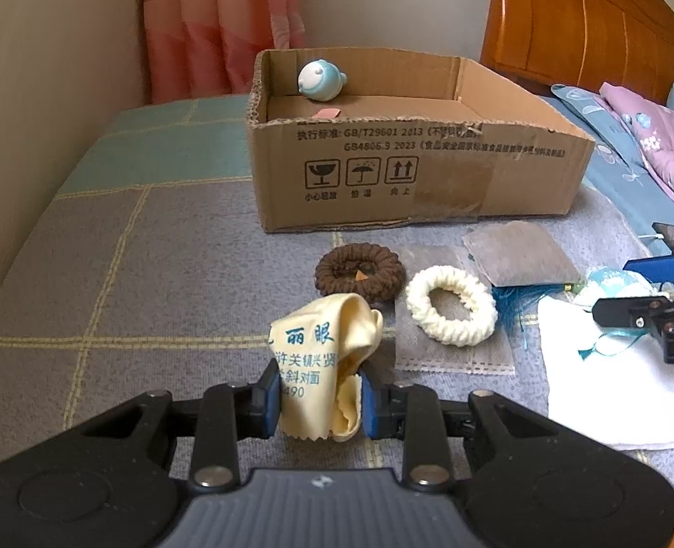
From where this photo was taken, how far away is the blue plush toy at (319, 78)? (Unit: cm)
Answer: The camera is 34.8 cm from the blue plush toy at (319, 78).
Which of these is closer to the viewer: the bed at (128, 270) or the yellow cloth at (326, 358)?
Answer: The yellow cloth is nearer.
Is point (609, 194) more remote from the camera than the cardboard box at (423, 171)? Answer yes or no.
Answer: yes
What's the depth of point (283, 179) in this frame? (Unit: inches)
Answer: Somewhere near 8.1 in.
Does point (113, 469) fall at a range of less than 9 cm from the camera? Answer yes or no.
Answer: yes
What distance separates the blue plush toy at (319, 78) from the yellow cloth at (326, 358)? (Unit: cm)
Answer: About 32.6 cm apart.
